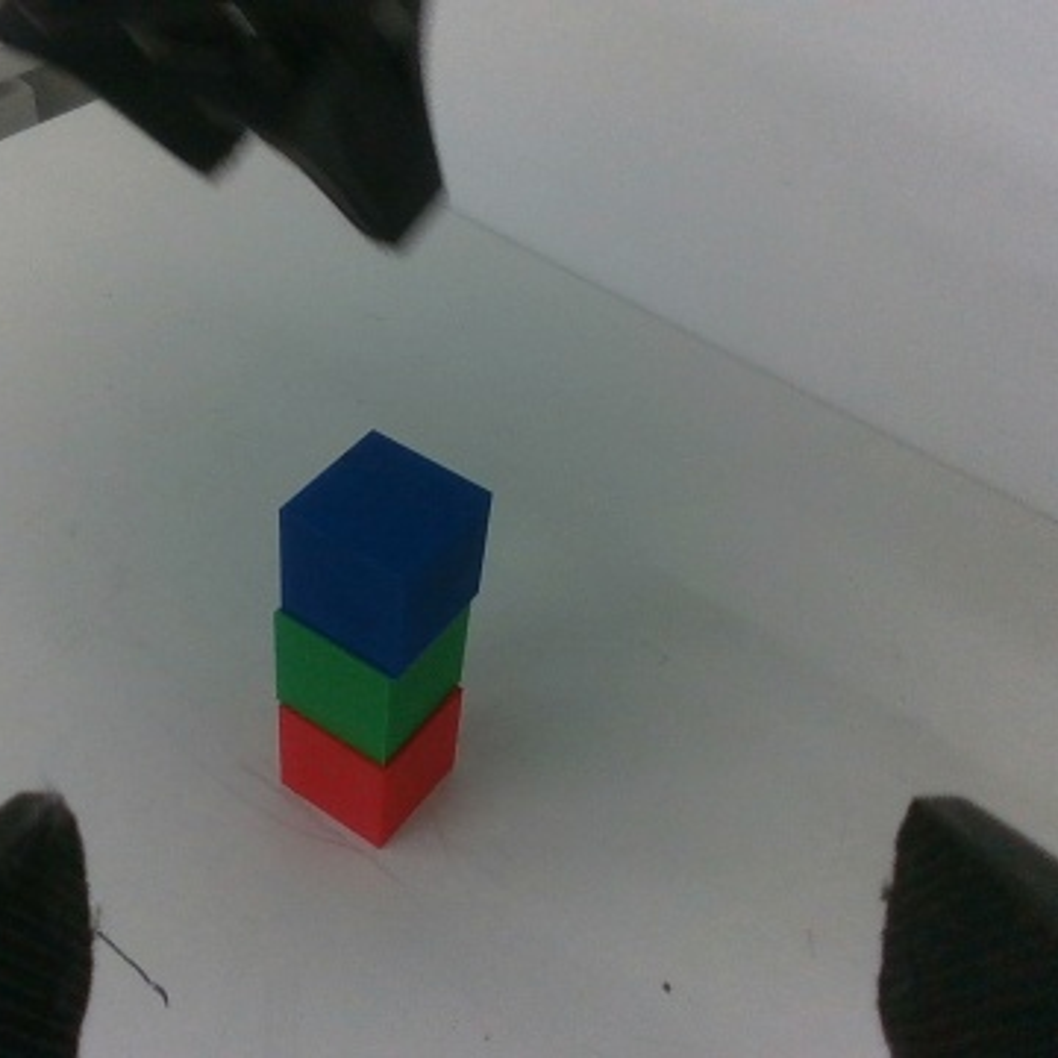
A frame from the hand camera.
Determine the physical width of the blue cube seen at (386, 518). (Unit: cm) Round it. My estimate is 7 centimetres.
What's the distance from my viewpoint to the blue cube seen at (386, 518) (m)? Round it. I'd estimate 0.43 metres.
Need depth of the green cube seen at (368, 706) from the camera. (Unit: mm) Roughly 461 millimetres from the viewpoint.
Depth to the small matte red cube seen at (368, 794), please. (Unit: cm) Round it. That's 49 centimetres.
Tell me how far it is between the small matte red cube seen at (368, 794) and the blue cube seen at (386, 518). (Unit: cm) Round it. Approximately 12 centimetres.
